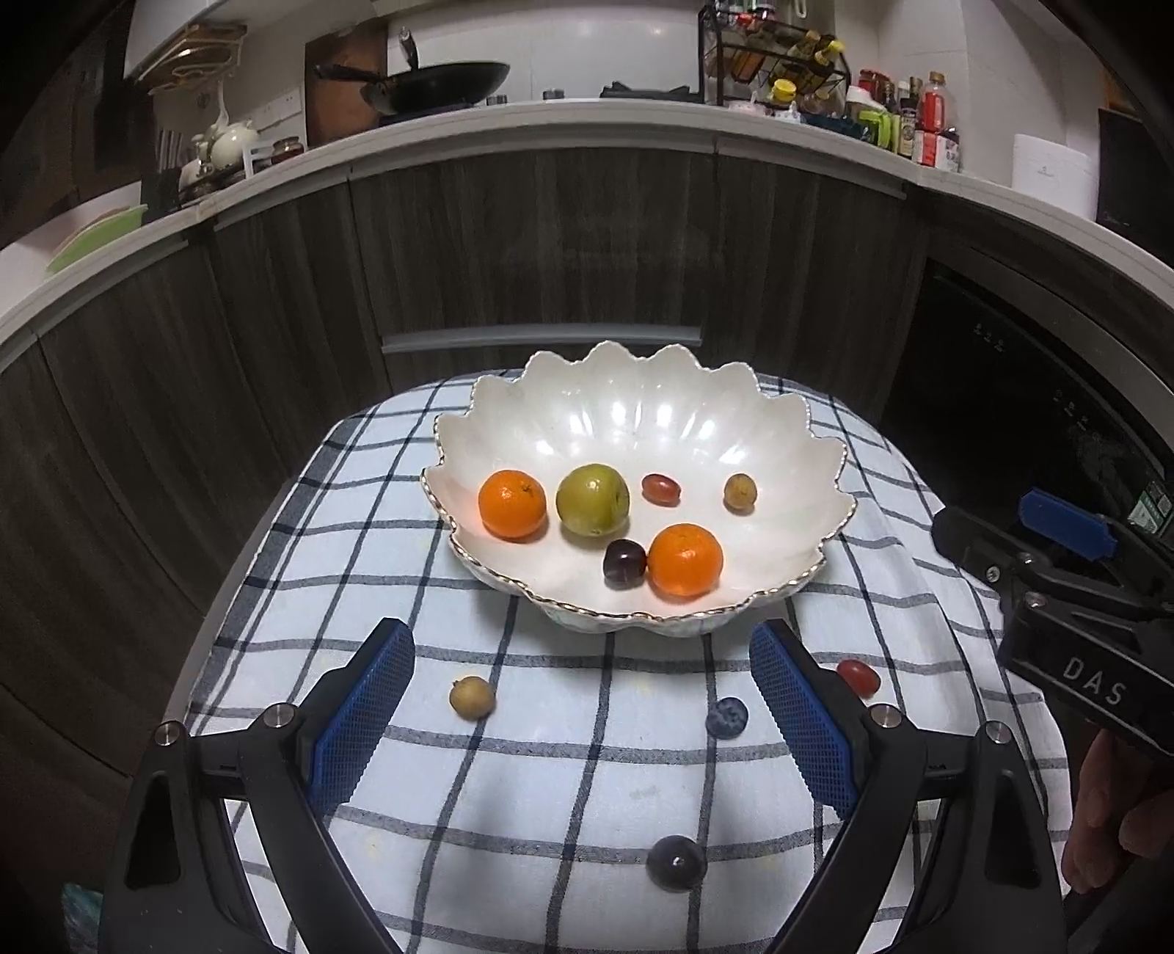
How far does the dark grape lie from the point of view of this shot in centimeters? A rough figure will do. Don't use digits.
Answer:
Fourteen centimetres.
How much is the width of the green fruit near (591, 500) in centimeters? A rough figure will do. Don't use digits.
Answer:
Five centimetres.
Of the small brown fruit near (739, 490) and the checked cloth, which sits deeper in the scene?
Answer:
The small brown fruit.
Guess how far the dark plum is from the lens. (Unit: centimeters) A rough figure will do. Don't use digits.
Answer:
Twenty-six centimetres.
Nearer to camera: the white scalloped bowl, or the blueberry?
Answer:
The blueberry.
